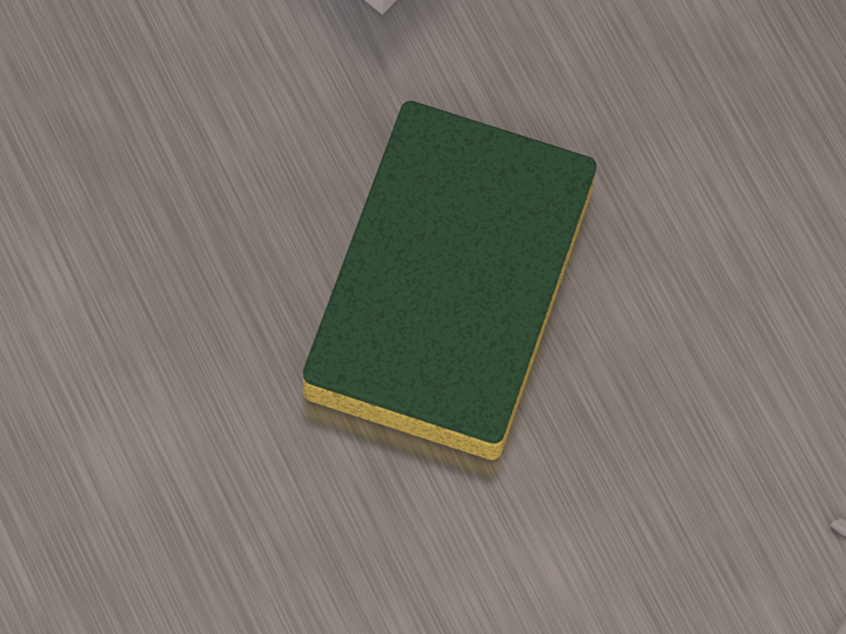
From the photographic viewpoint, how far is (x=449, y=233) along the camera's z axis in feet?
4.02

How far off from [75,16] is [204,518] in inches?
8.02

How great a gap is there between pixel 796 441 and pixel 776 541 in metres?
0.04

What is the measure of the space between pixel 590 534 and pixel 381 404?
88mm

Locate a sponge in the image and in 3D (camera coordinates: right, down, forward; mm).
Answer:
(449,280), at (10, -13, 1219)

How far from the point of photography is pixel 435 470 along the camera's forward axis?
121.9 cm

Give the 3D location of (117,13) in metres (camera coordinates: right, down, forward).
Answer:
(-0.114, -0.114, 1.281)

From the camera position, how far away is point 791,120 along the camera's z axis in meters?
1.27

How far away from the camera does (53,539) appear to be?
1.21 m

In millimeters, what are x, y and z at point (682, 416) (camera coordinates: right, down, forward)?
(93, 36, 1229)

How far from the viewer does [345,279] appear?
121.8 cm

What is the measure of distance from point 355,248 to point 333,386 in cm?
5.3

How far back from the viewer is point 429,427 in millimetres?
1208

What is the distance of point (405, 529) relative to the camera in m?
1.21

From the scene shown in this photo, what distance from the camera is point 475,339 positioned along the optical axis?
1.21 metres
